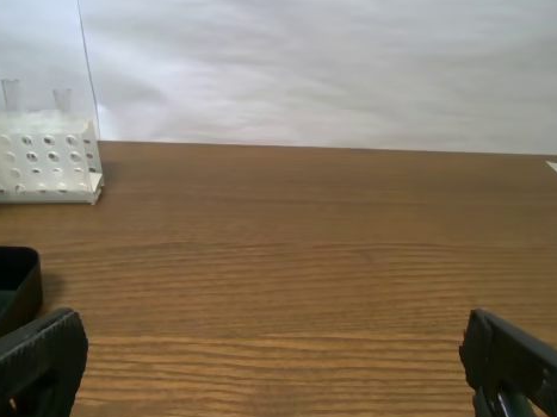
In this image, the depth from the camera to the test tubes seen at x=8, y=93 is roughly 55.2 cm.
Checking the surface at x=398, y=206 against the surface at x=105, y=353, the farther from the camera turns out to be the surface at x=398, y=206.
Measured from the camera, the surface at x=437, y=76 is 59.0 cm away.
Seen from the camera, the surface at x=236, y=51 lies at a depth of 55.1 cm.
